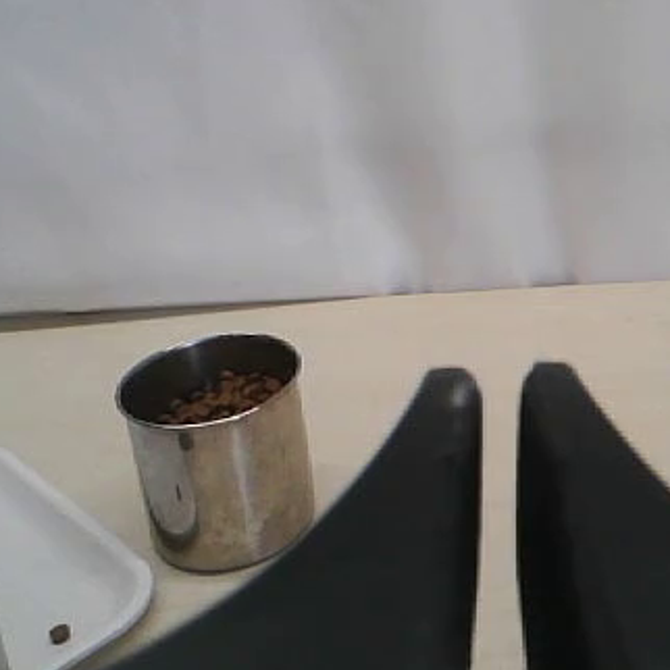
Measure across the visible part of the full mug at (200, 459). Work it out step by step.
Actual span ≈ 7.6 cm
Edge pixels: (140, 476), (306, 431)
Span in pixels = √((306 − 140)² + (476 − 431)²) = 172 px
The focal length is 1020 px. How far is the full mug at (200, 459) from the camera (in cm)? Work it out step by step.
Depth = focal length × actual span / span in pixels = 1020 × 7.6 / 172 = 45.1 cm
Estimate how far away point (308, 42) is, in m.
0.687
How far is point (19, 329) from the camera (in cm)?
73.3
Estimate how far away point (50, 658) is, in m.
0.422
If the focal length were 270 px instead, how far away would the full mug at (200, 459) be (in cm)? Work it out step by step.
Depth = focal length × actual span / span in pixels = 270 × 7.6 / 172 = 11.9 cm
